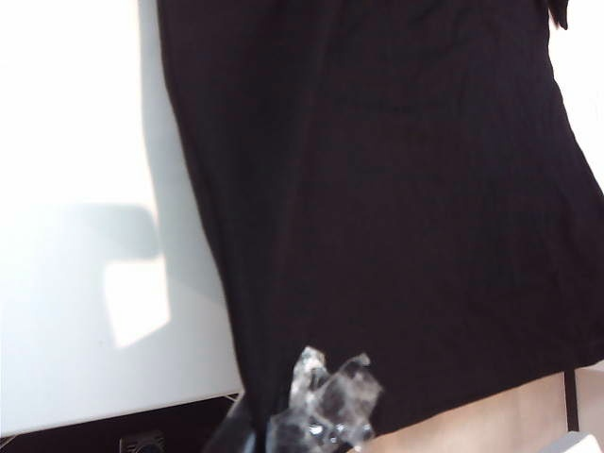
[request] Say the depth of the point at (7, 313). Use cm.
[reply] I'd say 15.6 centimetres.
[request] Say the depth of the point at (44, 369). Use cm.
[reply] I'd say 16.2 centimetres.
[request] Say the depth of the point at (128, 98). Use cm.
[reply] I'd say 18.8 centimetres.
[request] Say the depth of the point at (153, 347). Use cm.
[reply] I'd say 18.8 centimetres.
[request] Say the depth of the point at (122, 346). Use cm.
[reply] I'd say 18.0 centimetres.
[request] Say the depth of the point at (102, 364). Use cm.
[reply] I'd say 17.4 centimetres.
